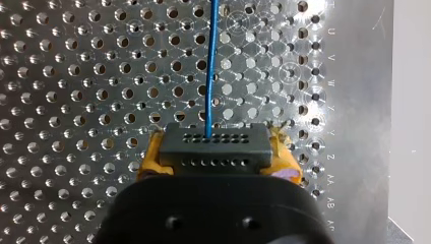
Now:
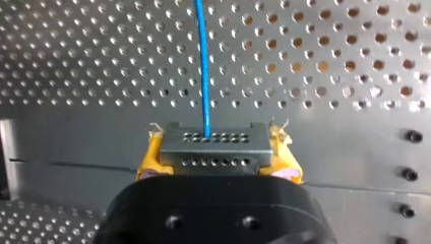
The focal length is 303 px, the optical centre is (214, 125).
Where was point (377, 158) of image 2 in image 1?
out of view
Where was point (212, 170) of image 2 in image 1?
moved
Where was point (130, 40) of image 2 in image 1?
out of view
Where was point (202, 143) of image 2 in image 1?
moved
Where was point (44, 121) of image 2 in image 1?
out of view
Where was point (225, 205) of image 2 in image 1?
on the gripper
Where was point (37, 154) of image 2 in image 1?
out of view
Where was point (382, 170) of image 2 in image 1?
out of view
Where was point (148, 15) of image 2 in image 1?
out of view
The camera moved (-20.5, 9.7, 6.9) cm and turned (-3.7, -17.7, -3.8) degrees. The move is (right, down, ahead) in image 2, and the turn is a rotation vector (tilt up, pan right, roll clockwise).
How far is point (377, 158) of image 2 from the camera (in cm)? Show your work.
Match in image 1: out of view, so can't triangulate
Depth ≈ 24.2 cm
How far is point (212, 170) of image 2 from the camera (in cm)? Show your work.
Match in image 1: it moved, so can't triangulate
Depth ≈ 11.7 cm
